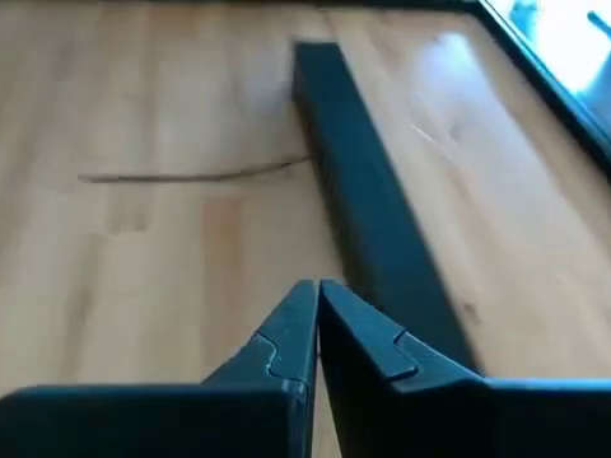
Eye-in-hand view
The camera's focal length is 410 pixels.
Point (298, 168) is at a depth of 37.7 cm.
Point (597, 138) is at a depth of 44.5 cm.
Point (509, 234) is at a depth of 37.0 cm.
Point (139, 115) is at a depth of 38.8 cm.
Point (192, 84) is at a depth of 42.6 cm.
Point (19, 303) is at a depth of 26.4 cm.
